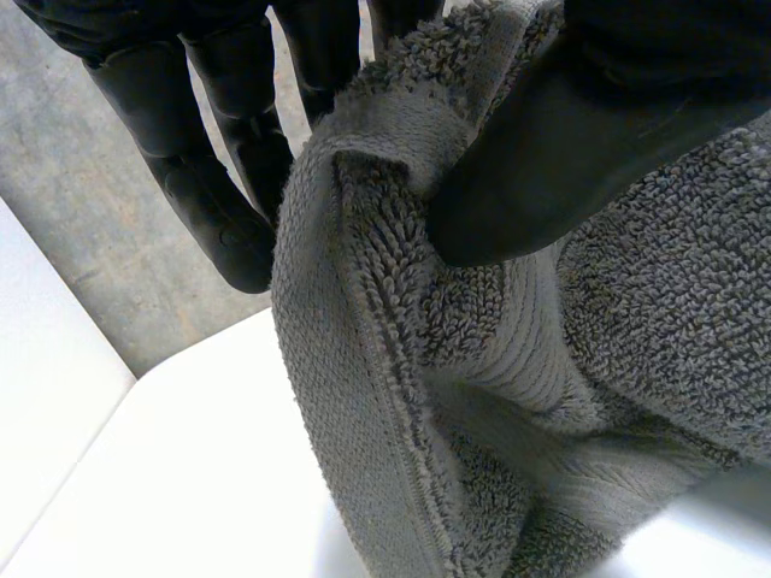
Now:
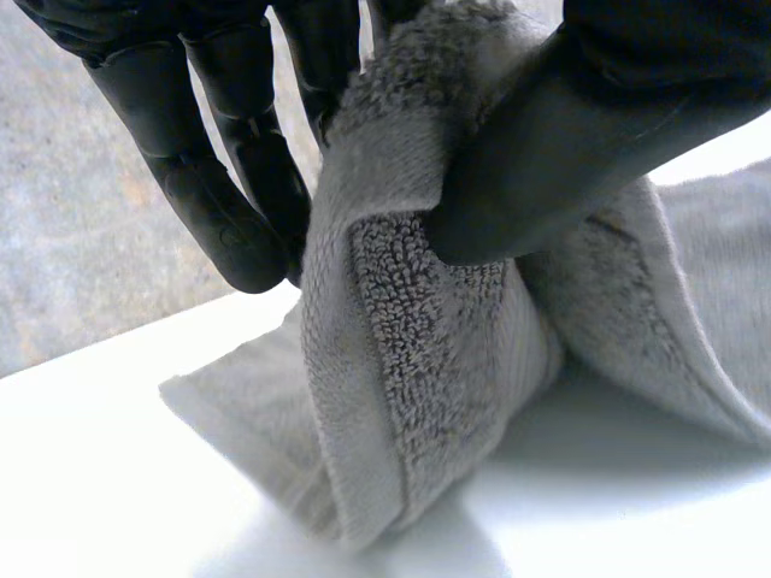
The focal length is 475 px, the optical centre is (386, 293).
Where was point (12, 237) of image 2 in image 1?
[164, 236]
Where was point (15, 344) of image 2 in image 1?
[177, 327]
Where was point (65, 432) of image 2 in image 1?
[227, 405]
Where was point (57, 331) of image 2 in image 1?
[207, 313]
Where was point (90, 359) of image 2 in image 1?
[237, 337]
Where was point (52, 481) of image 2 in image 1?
[223, 447]
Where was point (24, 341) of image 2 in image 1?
[184, 323]
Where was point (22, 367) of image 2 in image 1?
[185, 346]
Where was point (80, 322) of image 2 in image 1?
[224, 304]
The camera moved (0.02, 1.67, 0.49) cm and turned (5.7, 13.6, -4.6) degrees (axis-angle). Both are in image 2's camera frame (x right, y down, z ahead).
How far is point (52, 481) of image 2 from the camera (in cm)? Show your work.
Match in image 1: (223, 447)
Lens distortion: small
Corrected for the turn = (223, 447) rotated by (-5.7, -13.6, 4.6) degrees = (56, 504)
Disparity in y = 504 - 481 = 23 px
Pixels from centre = 504 - 293 = 211 px
Depth = (focal length * move down - pixels from centre * move ahead) / disparity = (475 * 1.67 - 211 * 0.49) / 23 = (793.25 - 103.39) / 23 = 689.86 / 23 = 30.0 cm
